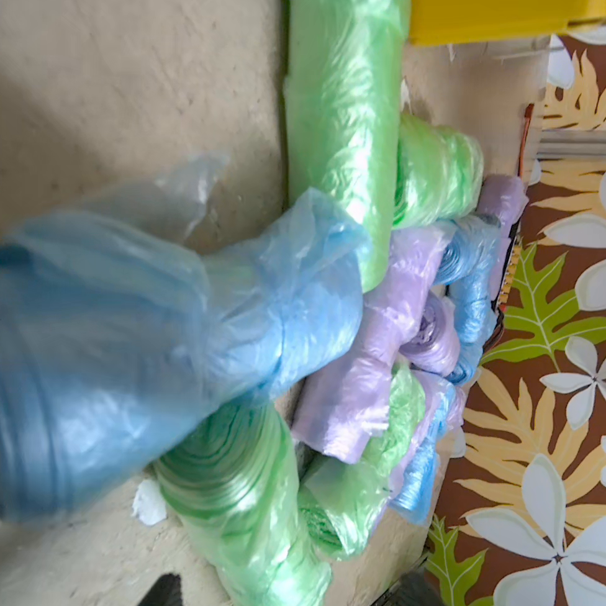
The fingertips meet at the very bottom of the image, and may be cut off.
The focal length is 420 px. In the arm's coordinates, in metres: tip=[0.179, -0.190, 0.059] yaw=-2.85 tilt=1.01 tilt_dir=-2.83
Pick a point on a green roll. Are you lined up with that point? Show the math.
Green roll: pixel (347, 35)
Going straight down, the gripper lands at: (198, 539)
Gap right in the image ≈ 0.068 m
Gap up in the image ≈ 0.111 m
Image right, in the arm's axes = (cos(yaw), sin(yaw)) = (cos(-2.85), sin(-2.85)) = (-0.958, -0.287)
Image up, in the arm's axes = (-sin(yaw), cos(yaw)) = (0.287, -0.958)
Move = gap right × image right + gap up × image up = 0.068 × (-0.958, -0.287) + 0.111 × (0.287, -0.958) = (-0.033, -0.126) m
Target = tip + move = (0.179, -0.190) + (-0.033, -0.126) = (0.146, -0.316) m
Distance to move = √((-0.033)² + (-0.126)²) = 0.130 m
Lined up (within 0.02 m)? 0.130 ≥ 0.02, so no
